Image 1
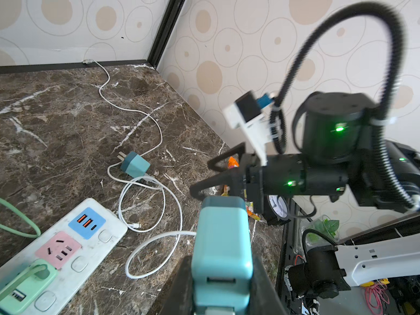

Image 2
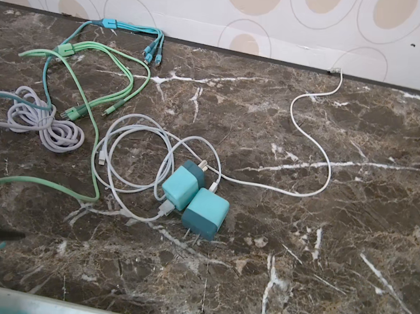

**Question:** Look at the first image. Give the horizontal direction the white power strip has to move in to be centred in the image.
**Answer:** Right

